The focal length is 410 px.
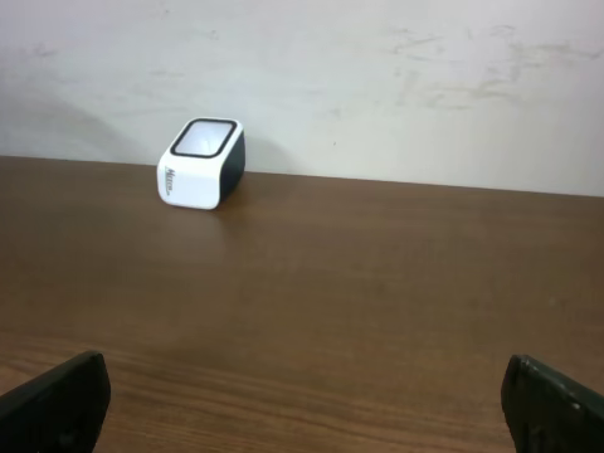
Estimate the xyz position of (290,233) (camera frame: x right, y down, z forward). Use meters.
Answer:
(-0.014, 0.008, 0.493)

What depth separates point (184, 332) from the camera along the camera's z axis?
35.0 centimetres

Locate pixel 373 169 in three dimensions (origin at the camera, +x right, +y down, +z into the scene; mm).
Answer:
(108, -87, 620)

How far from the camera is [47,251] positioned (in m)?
0.463

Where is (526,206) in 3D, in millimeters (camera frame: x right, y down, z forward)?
(304, -26, 548)

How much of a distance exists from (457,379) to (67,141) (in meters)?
0.706

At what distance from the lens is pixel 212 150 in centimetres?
54.1

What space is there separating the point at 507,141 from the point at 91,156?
2.189 feet

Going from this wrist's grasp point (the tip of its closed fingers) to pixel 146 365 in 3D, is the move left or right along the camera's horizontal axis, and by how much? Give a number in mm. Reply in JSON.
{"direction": "left", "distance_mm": 122}

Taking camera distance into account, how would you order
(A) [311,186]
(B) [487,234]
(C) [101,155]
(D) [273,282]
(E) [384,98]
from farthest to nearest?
(C) [101,155], (A) [311,186], (E) [384,98], (B) [487,234], (D) [273,282]

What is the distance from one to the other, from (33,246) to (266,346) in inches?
12.69

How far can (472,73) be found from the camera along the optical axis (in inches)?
20.77

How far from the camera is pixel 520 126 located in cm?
54.8

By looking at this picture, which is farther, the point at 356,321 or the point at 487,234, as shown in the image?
the point at 487,234

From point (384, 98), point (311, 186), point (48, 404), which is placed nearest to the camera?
point (48, 404)

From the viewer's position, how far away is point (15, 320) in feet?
1.192

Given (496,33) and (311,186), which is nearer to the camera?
(496,33)

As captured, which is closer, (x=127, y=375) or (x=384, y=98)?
(x=127, y=375)

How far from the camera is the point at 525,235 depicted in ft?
1.583

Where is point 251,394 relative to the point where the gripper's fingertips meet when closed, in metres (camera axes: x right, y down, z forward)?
(-0.037, 0.087, 0.200)

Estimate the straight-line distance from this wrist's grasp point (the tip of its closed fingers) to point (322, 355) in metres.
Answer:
0.242

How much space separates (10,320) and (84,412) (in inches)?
13.94

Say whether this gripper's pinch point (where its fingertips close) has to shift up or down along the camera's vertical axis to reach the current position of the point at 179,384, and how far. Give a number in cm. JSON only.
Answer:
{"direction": "down", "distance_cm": 8.3}

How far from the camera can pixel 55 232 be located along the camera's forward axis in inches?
19.67

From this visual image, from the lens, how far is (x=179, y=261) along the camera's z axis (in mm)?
443

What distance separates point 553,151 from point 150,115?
598 mm

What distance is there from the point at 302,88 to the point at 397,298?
341 millimetres
